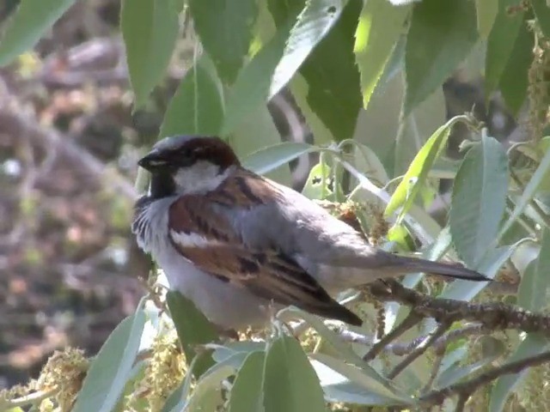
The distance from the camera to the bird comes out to 27 in.
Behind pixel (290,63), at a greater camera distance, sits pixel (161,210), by 8 in.
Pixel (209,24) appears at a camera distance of 22 in.
